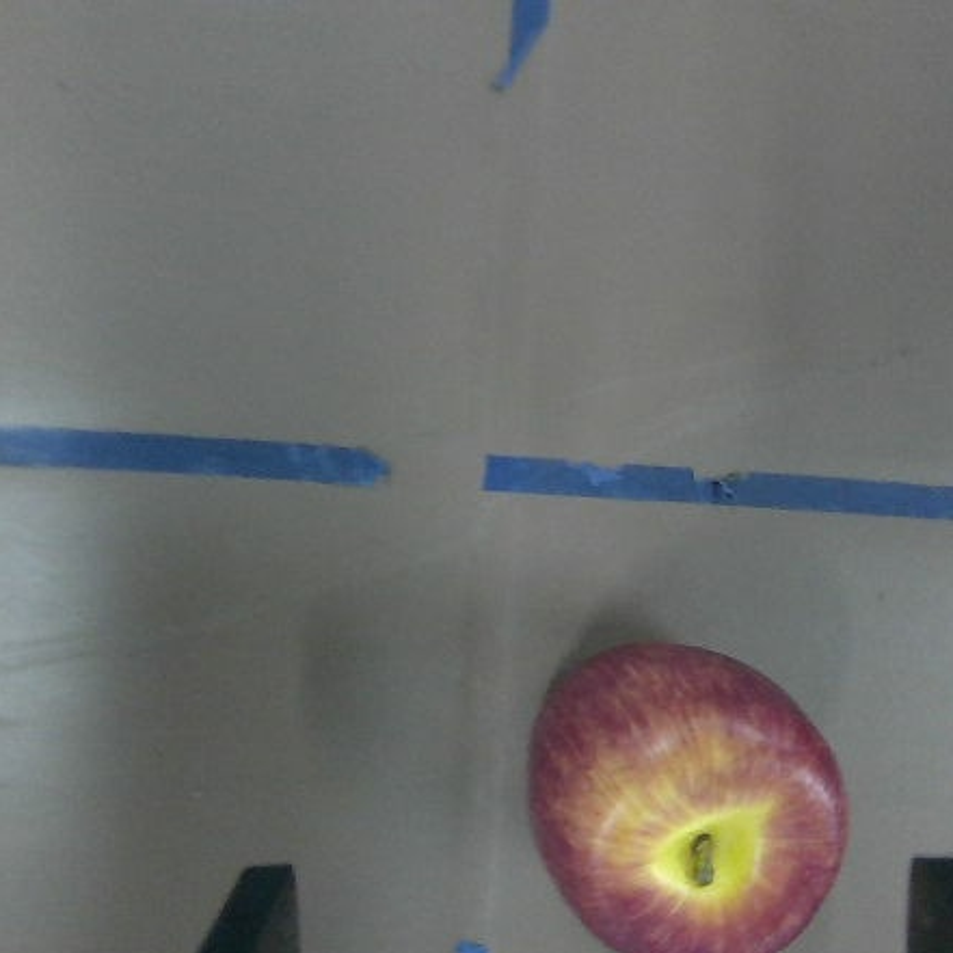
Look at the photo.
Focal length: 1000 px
**Question:** what's the forward distance to the apple at column 688, row 789 from the fingertips along the gripper's pointing direction
I need it in centimetres. A rough figure will do. Leave out the unit.
**Answer:** 6

